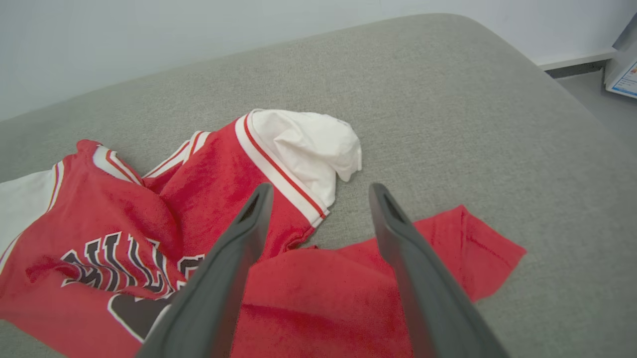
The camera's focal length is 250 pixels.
Does the hem near column 348, row 298 lie beyond 20 cm of the camera? (Y/N) Answer: N
Between pixel column 490, row 41 and the floor near column 586, row 84, which is nearer the lens? Answer: Pixel column 490, row 41
nearer the camera? pixel column 578, row 87 or pixel column 103, row 242 Answer: Pixel column 103, row 242
Which is further off, pixel column 502, row 115 or pixel column 489, row 26? Answer: Pixel column 489, row 26
the depth at pixel column 390, row 325? In cm, please. Answer: About 12.8 cm
Please give distance of the floor near column 586, row 84 from pixel column 578, row 87. In cm, please. Answer: About 2.8 cm
Tell me the distance between the hem near column 348, row 298 and pixel column 502, row 115. In cm, please. Answer: About 22.4 cm
How far from the camera would you say pixel column 403, row 167 is? In cm, please. Answer: About 20.7 cm
